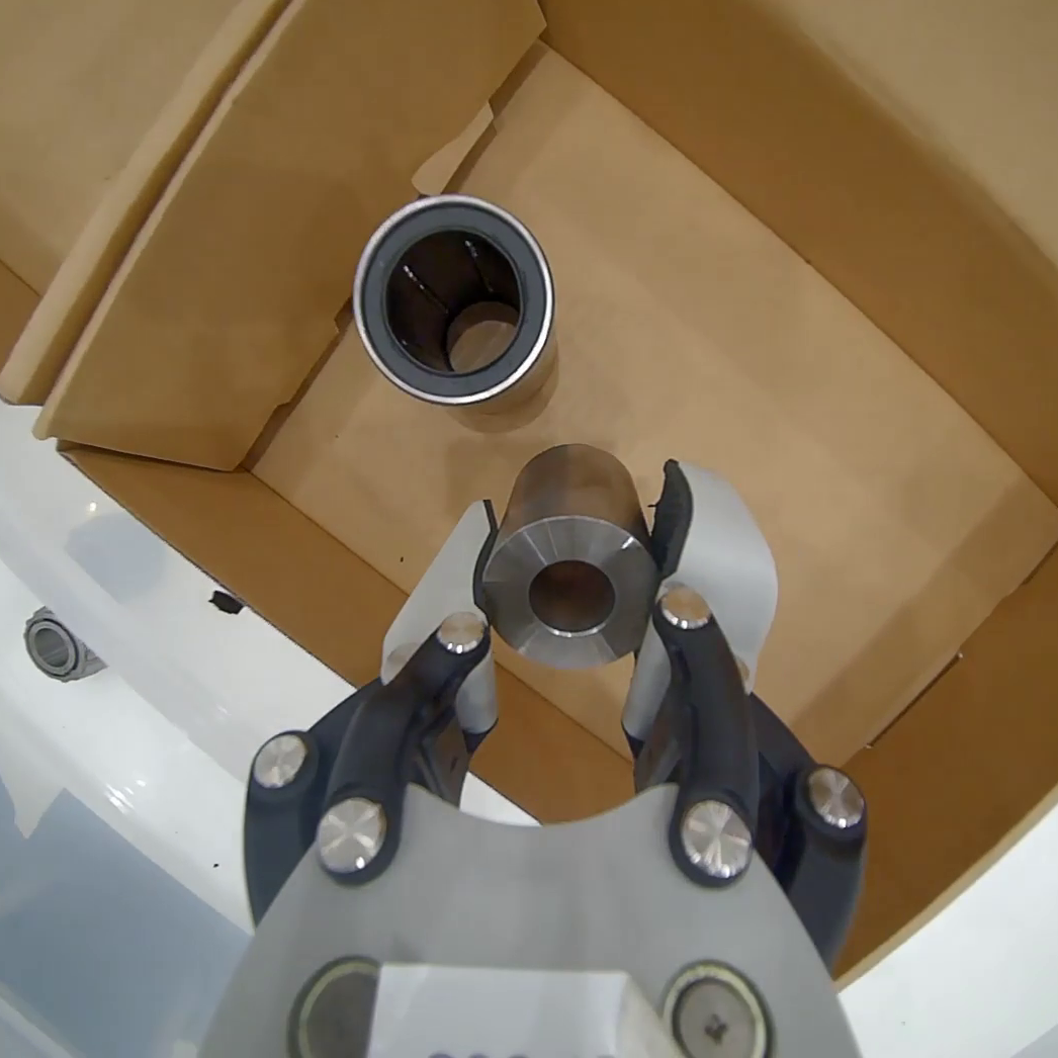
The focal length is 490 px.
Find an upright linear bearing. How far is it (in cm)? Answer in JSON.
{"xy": [450, 296], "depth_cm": 16.1}
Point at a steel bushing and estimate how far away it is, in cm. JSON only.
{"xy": [568, 596], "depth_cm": 10.7}
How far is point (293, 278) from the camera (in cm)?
16.0
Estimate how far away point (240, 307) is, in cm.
15.3
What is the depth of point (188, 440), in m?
0.171
